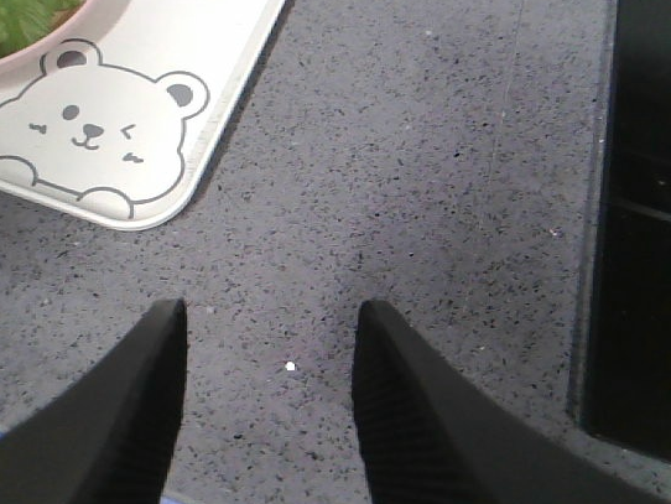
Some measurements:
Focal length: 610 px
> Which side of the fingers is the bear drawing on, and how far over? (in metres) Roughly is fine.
left: 0.10 metres
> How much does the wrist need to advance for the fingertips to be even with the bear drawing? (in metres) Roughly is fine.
~0.23 metres
